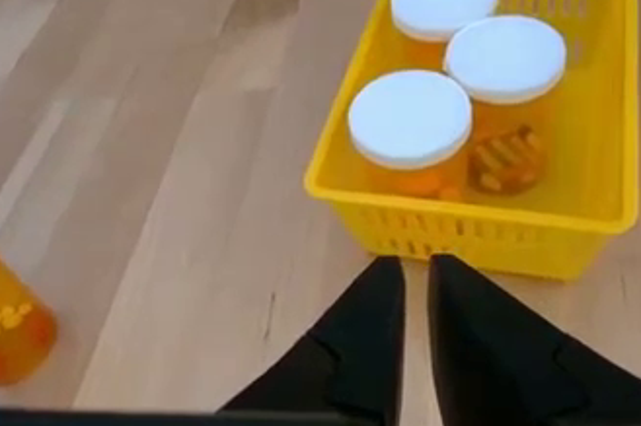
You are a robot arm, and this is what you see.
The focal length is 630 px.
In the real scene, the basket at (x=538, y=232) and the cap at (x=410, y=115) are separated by 0.060 meters, point to point.
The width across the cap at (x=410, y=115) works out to 0.043 meters.
